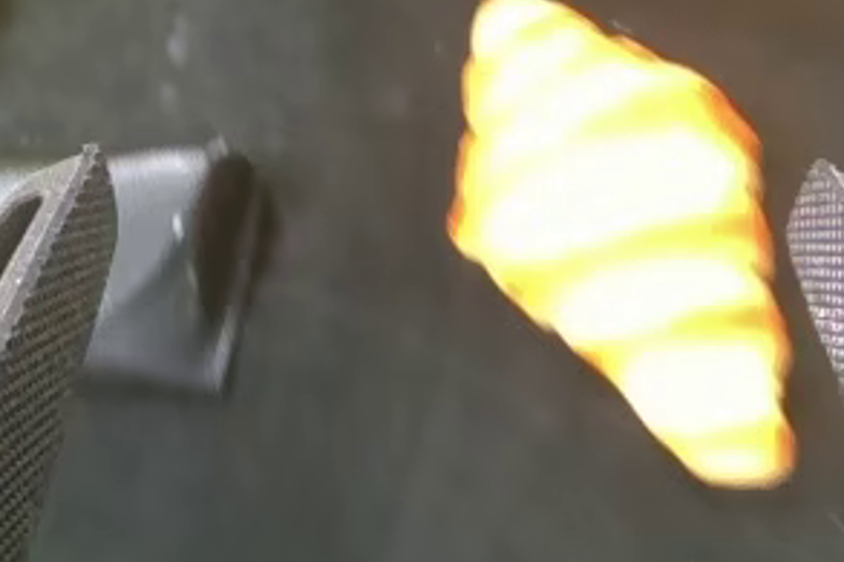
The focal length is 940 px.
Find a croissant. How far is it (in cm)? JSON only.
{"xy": [609, 223], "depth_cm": 24.0}
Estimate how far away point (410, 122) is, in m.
0.304
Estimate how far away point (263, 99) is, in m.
0.315
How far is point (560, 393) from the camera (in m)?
0.273
